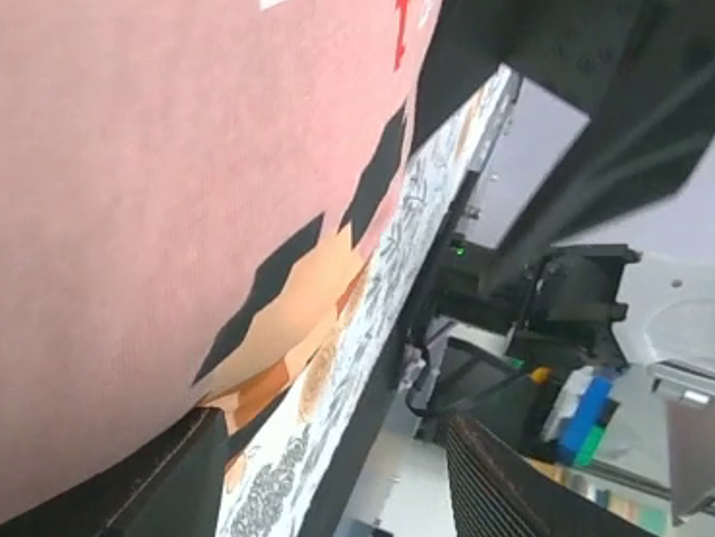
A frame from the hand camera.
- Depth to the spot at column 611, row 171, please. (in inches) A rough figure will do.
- 9 inches from the camera.
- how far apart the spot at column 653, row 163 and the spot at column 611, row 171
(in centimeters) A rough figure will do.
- Just about 2 centimeters.
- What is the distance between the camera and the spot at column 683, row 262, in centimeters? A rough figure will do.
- 51 centimeters from the camera.
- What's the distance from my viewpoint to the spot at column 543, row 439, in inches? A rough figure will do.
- About 133 inches from the camera.
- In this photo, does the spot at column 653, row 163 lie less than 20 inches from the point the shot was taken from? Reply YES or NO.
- YES
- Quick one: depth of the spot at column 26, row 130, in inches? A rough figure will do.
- It's roughly 3 inches from the lens.
